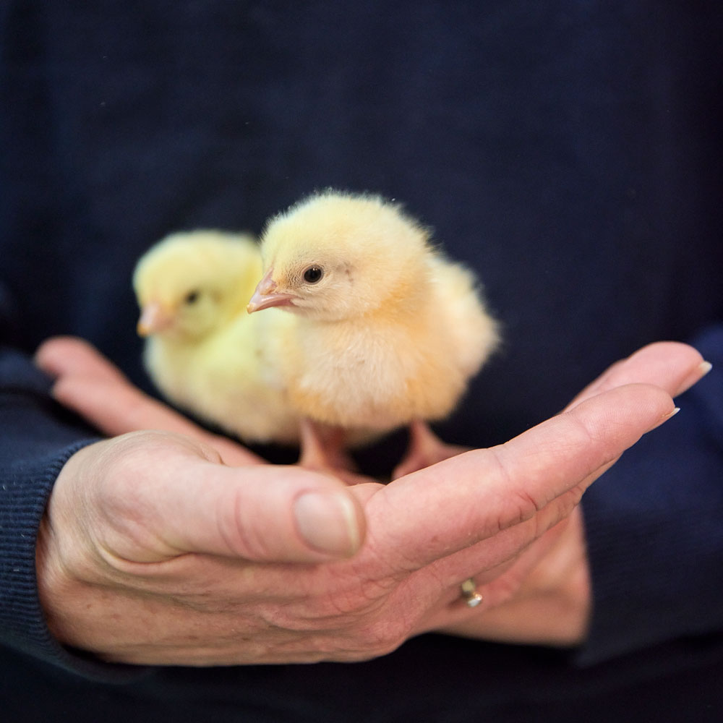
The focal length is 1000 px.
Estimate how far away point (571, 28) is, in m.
0.282
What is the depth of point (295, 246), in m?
0.239
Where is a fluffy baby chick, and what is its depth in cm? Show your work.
Position in the image: (369, 320)
Endpoints: (302, 201), (445, 457)
Size in the image = √((445 − 302)² + (457 − 201)²) = 293 px
Actual size ≈ 7.5 cm
Depth = focal length × actual size ÷ size in the image = 1000 × 7.5 ÷ 293 = 25.6 cm
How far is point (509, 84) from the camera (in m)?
0.278
